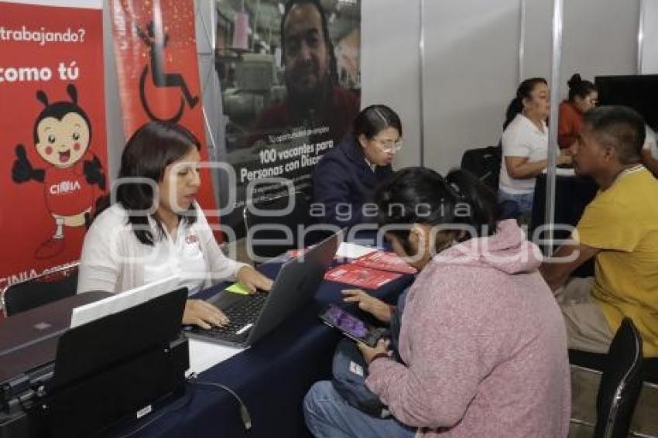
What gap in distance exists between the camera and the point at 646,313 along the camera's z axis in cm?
202

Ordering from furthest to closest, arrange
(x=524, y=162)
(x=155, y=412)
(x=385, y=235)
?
(x=524, y=162) > (x=385, y=235) > (x=155, y=412)

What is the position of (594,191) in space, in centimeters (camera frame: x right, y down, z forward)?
(131, -14, 303)

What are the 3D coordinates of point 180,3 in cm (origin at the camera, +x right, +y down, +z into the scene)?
(-72, -105, 299)

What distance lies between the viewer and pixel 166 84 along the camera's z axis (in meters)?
2.91

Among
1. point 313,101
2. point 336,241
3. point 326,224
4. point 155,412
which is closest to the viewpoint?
point 155,412

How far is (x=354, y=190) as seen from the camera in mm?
2770

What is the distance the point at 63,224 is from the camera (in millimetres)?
2531

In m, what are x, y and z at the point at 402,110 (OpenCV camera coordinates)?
(0.66, -0.98, 5.54)

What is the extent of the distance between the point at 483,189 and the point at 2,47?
6.02 ft

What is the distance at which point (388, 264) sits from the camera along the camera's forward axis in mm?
2100

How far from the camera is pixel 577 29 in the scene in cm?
502

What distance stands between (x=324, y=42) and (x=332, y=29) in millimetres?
197

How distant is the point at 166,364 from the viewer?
1.14 metres

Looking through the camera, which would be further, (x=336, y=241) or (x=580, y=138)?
(x=580, y=138)

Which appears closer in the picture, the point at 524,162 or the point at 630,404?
the point at 630,404

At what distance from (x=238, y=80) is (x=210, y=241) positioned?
182cm

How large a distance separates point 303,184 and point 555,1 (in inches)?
88.9

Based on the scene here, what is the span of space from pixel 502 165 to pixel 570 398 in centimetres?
260

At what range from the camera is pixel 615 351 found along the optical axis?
1.35 metres

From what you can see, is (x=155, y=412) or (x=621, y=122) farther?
(x=621, y=122)

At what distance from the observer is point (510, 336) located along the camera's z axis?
1155mm

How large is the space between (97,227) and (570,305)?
1.58 metres
